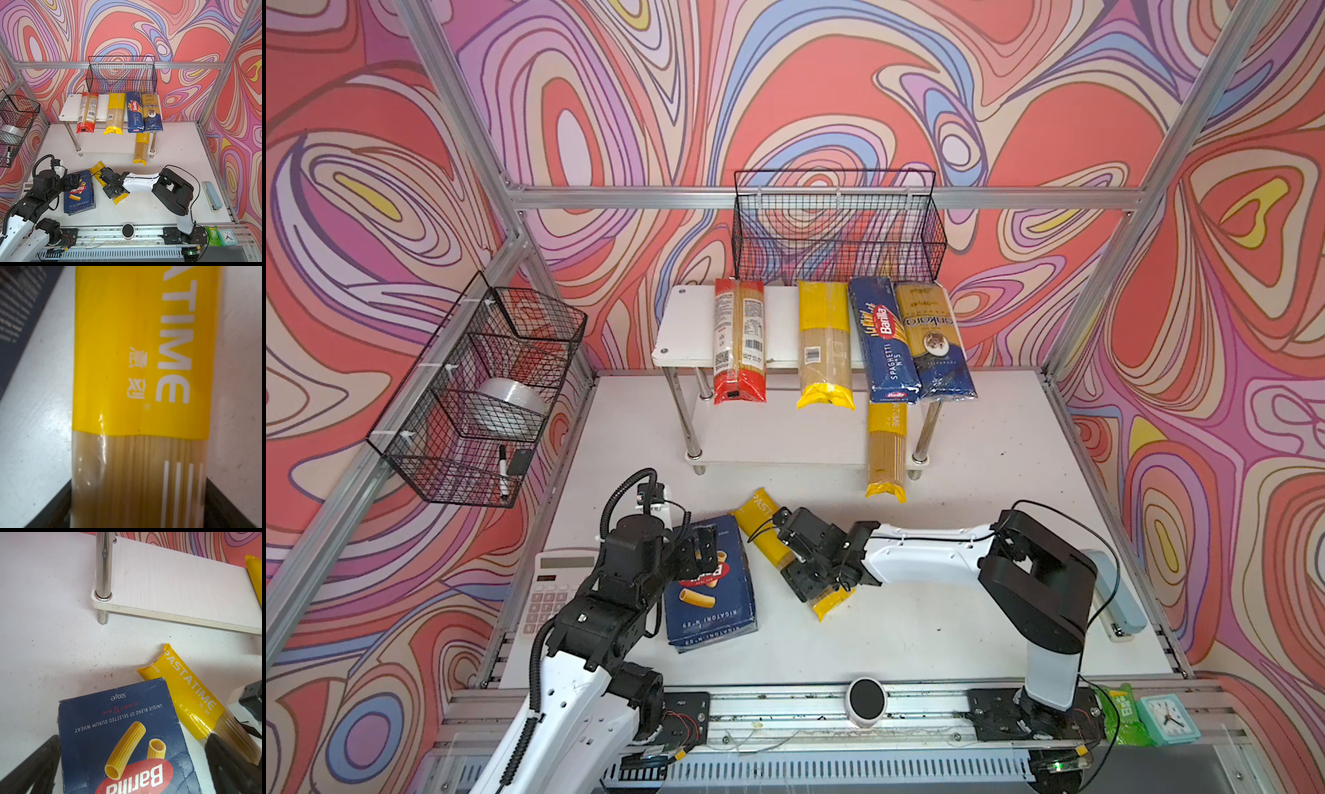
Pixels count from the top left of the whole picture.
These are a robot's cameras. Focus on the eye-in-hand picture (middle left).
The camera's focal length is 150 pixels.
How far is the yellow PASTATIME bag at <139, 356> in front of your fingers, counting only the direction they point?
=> 0.3 in
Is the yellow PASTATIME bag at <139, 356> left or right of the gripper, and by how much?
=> 0.1 in to the right
